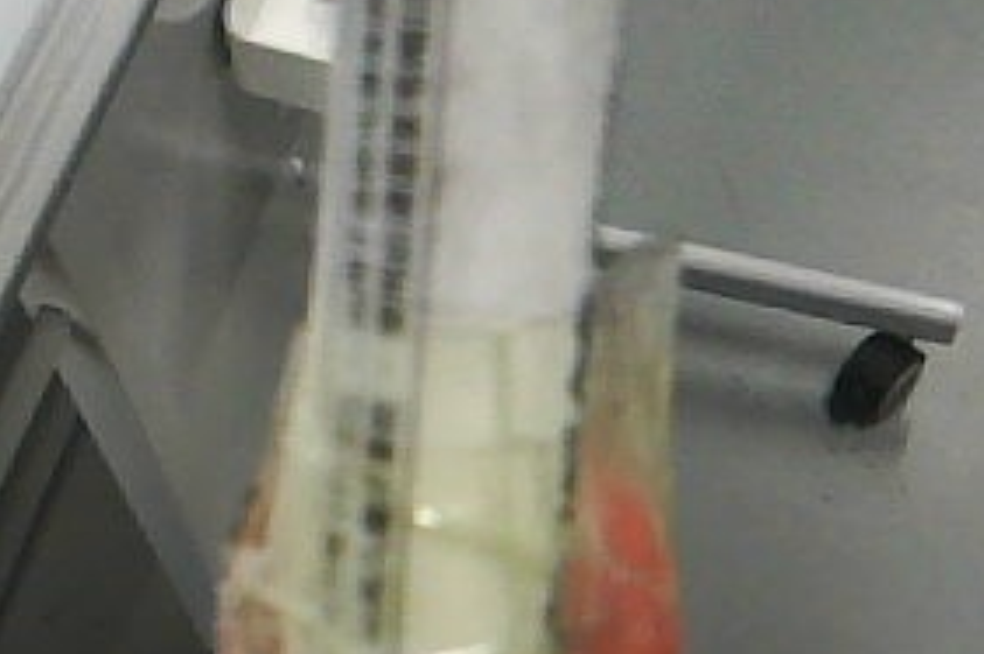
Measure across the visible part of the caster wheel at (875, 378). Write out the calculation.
True size ≈ 7.0 cm
Endpoints: (851, 429), (896, 338)
Size in the image = √((896 - 851)² + (429 - 338)²) = 102 px
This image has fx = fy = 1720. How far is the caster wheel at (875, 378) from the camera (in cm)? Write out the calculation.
Depth = focal length × true size / size in the image = 1720 × 7.0 / 102 = 118.0 cm
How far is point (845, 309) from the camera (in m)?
1.163
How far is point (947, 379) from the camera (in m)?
1.208
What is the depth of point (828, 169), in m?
1.278
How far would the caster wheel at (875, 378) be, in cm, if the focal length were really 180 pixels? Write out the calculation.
Depth = focal length × true size / size in the image = 180 × 7.0 / 102 = 12.4 cm
